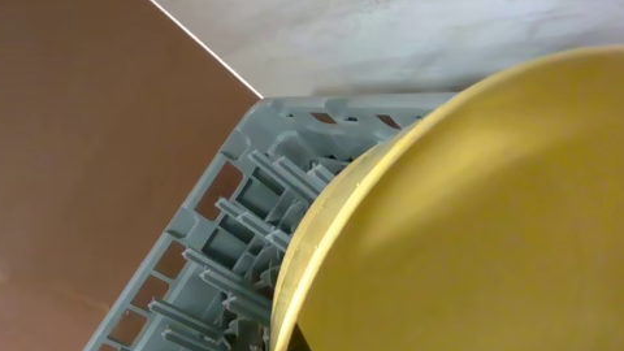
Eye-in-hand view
Question: Depth to the bowl at column 510, row 243, please. No need to be exact.
Answer: 14 cm, roughly.

Question: Depth to the spot at column 264, row 157, please. No need to be exact.
Answer: 46 cm, roughly.

Question: Depth to the spot at column 406, row 40, please. No need to be exact.
Answer: 37 cm, roughly.

